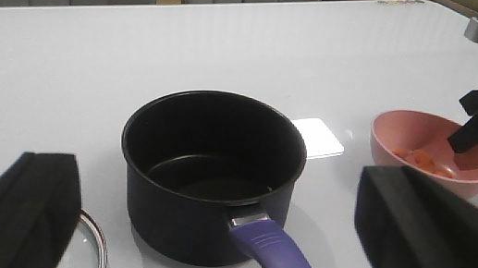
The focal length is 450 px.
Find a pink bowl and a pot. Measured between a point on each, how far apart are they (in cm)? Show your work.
Pink bowl: at (403, 132), depth ≈ 54.3 cm
Pot: at (216, 159), depth ≈ 52.2 cm
Offset across the image ≈ 22.4 cm
Depth offset = 54.3 − 52.2 = 2.1 cm
Straight-line distance = √(offset across the image² + depth offset²) = √(22.4² + 2.1²) = 22.5 cm
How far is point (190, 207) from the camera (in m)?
0.36
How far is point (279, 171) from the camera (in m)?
0.46
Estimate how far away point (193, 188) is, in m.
0.48
